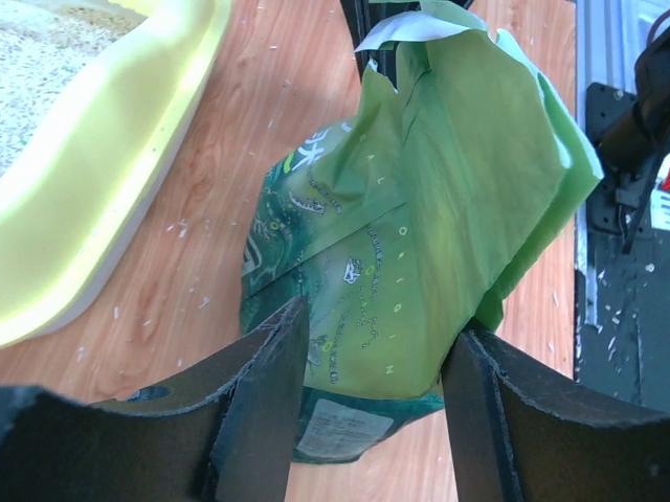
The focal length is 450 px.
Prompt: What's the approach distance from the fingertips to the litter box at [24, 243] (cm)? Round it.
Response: 7 cm

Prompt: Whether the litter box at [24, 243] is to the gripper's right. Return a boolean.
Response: false

